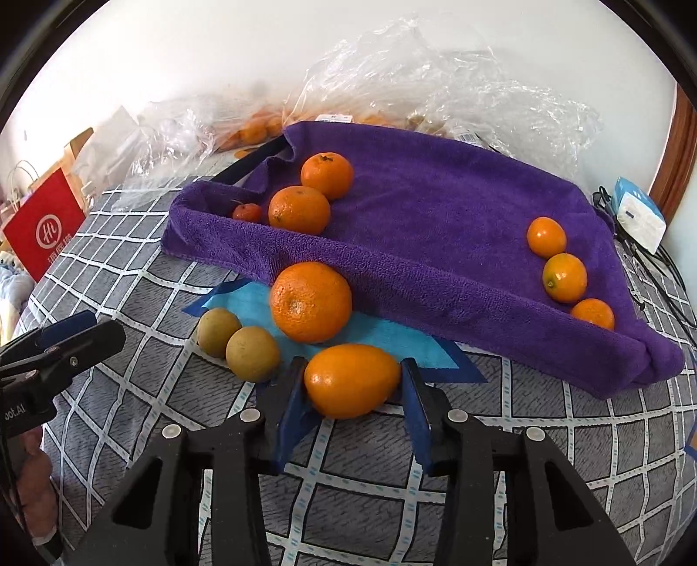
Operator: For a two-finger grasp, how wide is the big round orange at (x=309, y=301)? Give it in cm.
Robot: 3.9 cm
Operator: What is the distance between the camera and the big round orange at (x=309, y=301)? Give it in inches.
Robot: 4.6 in
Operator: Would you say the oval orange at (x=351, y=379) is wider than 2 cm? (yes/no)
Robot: Yes
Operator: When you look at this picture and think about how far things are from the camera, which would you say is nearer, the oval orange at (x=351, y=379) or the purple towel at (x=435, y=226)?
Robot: The oval orange
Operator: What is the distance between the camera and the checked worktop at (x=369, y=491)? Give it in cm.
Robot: 8.9 cm
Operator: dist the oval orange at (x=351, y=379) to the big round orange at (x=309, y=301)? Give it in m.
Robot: 0.039 m
